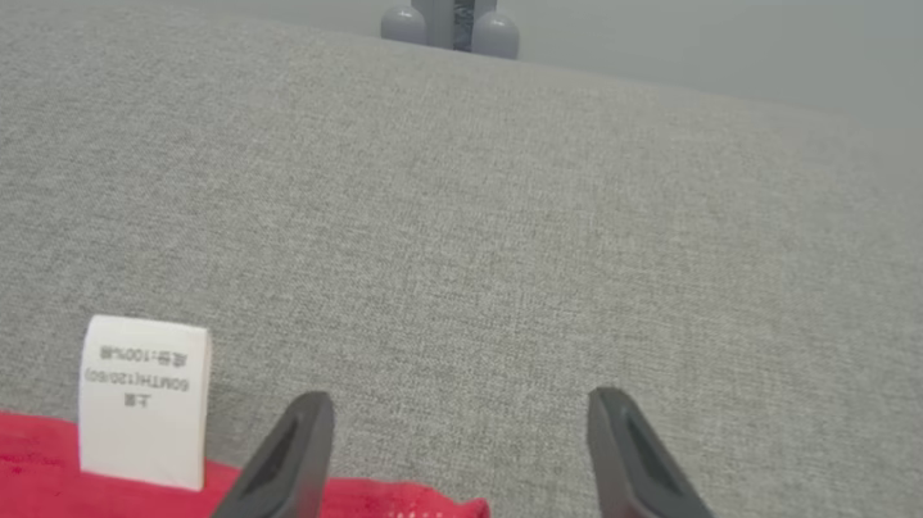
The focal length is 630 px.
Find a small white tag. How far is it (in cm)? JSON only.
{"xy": [141, 384], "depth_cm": 11.8}
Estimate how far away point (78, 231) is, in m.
0.177
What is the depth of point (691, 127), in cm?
24.7
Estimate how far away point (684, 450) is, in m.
0.146
